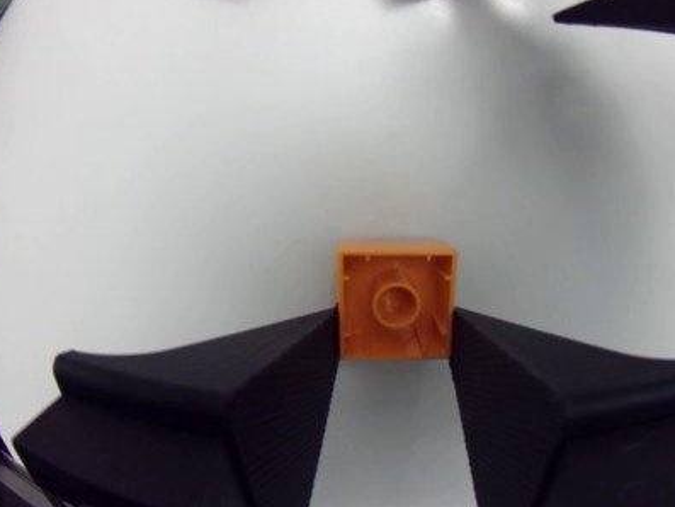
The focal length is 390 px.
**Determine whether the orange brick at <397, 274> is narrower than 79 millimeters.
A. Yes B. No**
A

